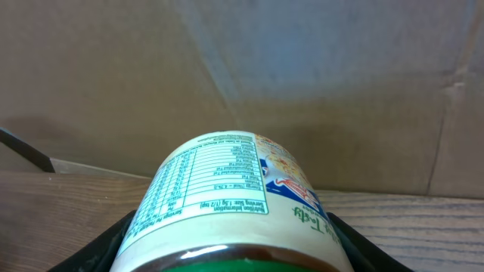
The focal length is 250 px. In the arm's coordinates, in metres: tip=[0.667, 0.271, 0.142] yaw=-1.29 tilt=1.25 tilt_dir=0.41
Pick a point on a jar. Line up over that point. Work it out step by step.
Jar: pixel (231, 216)
Where the gripper would land: (239, 224)
Gap right in the image ≈ 0.011 m, after correcting for the viewing angle (in raw pixels, the point is left of the landing spot)
Gap up in the image ≈ -0.015 m, after correcting for the viewing angle (in raw pixels, the point is above the landing spot)
Image right, in the arm's axes = (cos(yaw), sin(yaw)) = (cos(-1.29), sin(-1.29)) = (0.277, -0.961)
Image up, in the arm's axes = (-sin(yaw), cos(yaw)) = (0.961, 0.277)
Move = gap right × image right + gap up × image up = 0.011 × (0.277, -0.961) + (-0.015) × (0.961, 0.277) = (-0.011, -0.015) m
Target = tip + move = (0.667, 0.271) + (-0.011, -0.015) = (0.656, 0.256) m
Distance to move = √((-0.011)² + (-0.015)²) = 0.019 m
Lined up to begin with (within 0.02 m)? 0.019 < 0.02, so yes
